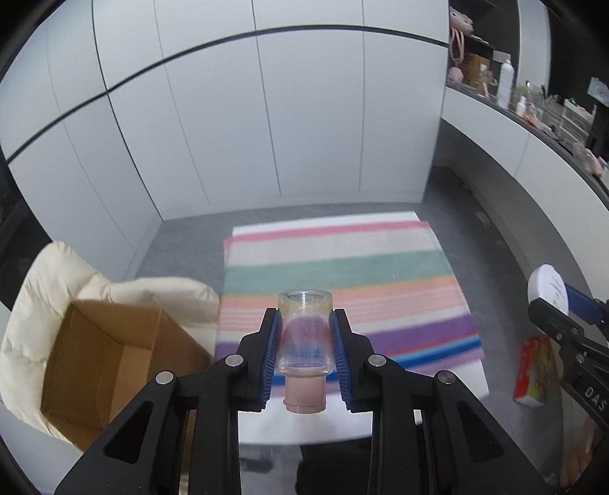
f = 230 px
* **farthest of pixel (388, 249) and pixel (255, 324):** Pixel (388, 249).
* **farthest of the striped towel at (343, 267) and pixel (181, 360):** The striped towel at (343, 267).
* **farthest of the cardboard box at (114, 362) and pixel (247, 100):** Pixel (247, 100).
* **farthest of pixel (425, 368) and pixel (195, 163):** Pixel (195, 163).
